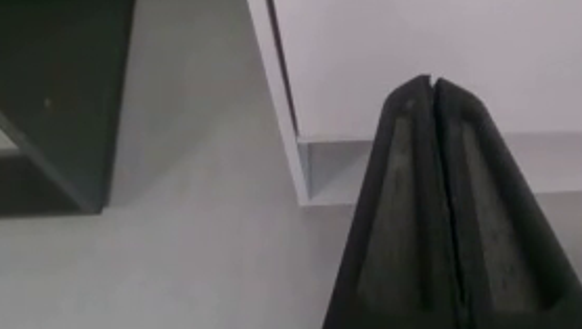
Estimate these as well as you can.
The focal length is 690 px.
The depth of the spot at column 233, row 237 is 486mm.
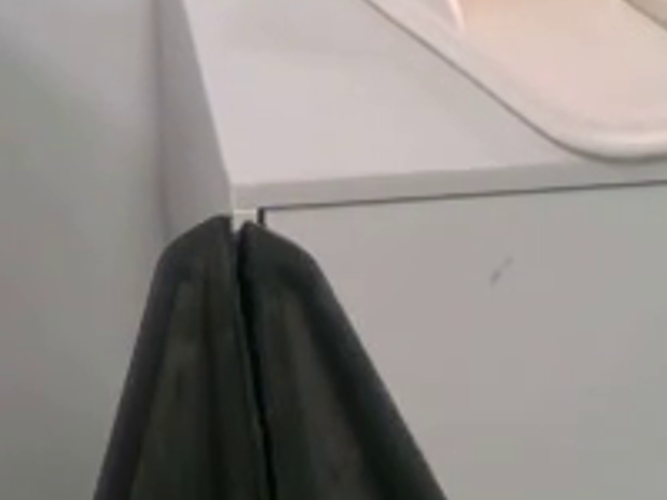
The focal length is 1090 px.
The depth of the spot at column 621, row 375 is 352mm.
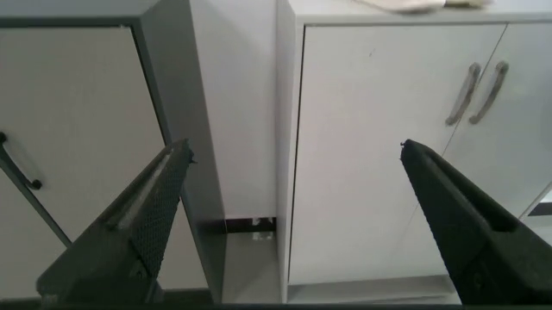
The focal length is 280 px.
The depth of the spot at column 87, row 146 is 316mm.
